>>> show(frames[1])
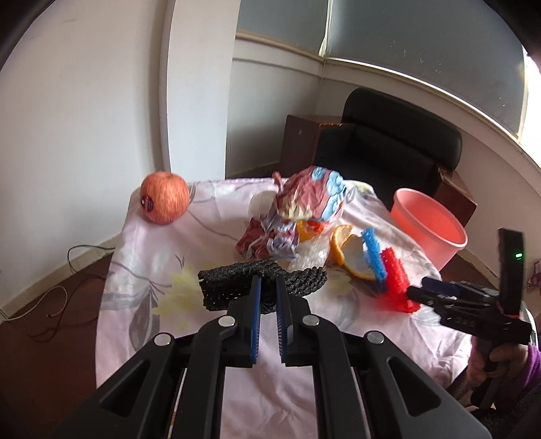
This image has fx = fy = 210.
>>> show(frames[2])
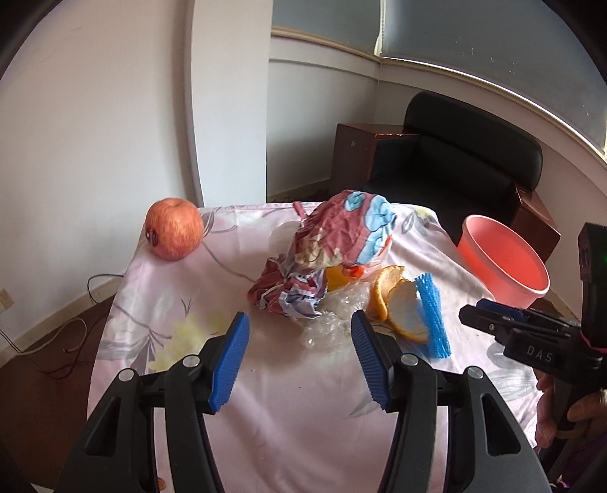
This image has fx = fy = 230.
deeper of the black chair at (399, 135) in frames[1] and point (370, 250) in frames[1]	The black chair at (399, 135) in frames[1]
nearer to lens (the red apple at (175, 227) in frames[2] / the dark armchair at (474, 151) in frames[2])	The red apple
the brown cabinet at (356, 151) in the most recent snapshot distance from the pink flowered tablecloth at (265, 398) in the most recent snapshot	856 mm
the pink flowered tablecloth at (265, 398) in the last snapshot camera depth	170 mm
